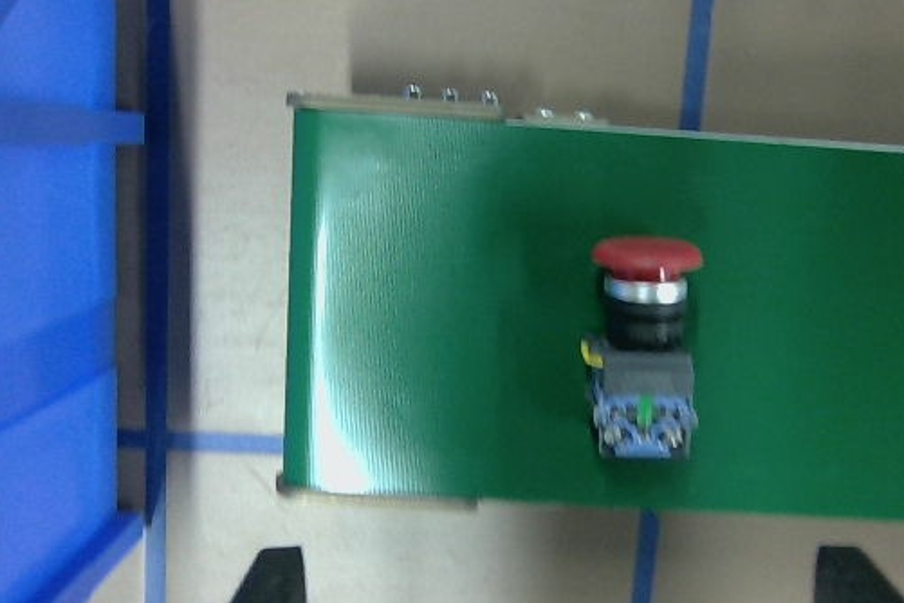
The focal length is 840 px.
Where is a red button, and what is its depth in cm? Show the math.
Location: (632, 259)
Endpoints: (594, 259), (702, 259)
Size in the image = 702 - 594 = 108 px
Actual size ≈ 4.0 cm
Distance from the camera = focal length · actual size / size in the image = 840 · 4.0 / 108 = 31.1 cm
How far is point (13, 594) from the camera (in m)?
0.306
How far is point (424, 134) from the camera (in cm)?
30.9
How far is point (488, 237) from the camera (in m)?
0.316
